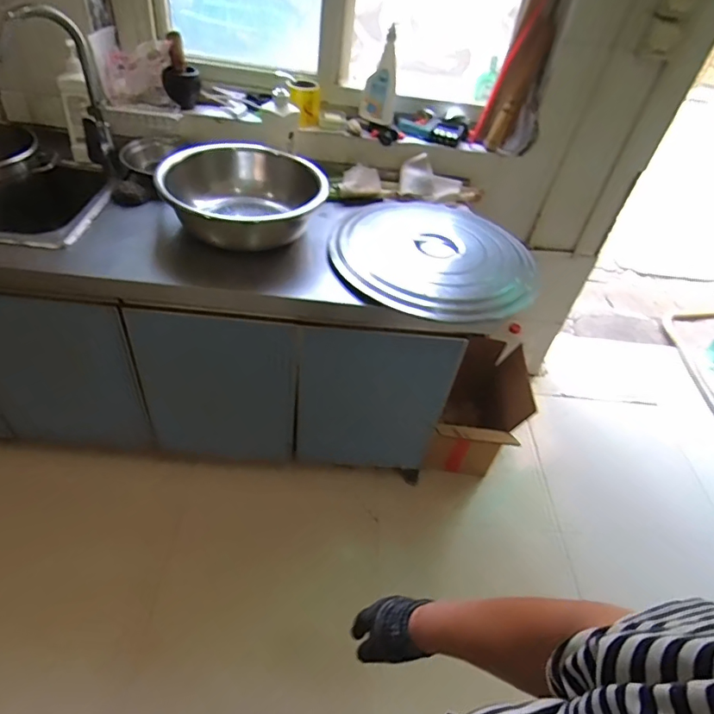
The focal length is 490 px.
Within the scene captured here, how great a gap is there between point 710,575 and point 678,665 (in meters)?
1.903

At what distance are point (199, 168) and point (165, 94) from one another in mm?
388

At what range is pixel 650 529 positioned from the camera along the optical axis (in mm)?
1789

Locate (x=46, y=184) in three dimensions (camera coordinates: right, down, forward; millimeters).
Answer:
(-800, -446, 1259)

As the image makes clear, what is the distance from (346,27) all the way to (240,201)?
57.3 cm

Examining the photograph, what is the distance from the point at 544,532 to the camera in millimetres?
1640

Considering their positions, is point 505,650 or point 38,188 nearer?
point 505,650

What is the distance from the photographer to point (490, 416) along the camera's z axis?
212.5 centimetres

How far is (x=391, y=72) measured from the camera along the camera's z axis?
4.487 feet

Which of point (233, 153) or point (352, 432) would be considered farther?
point (352, 432)

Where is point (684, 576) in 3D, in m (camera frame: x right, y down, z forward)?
(1.126, 0.755, 1.679)

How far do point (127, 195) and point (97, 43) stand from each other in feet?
1.305

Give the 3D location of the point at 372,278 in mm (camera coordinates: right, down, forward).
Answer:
(34, -178, 1114)

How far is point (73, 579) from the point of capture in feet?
4.564

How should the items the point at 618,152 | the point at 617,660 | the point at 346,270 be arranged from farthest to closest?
the point at 618,152
the point at 346,270
the point at 617,660

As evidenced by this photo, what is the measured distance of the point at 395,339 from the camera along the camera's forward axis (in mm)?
1201

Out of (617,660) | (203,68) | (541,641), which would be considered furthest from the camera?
(203,68)

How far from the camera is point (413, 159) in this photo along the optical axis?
1.461m

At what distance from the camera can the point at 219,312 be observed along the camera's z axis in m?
1.146

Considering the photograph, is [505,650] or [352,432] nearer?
[505,650]

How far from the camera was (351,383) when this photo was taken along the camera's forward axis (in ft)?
4.432

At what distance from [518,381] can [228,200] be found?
1292 millimetres

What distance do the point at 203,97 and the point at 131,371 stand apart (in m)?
0.813
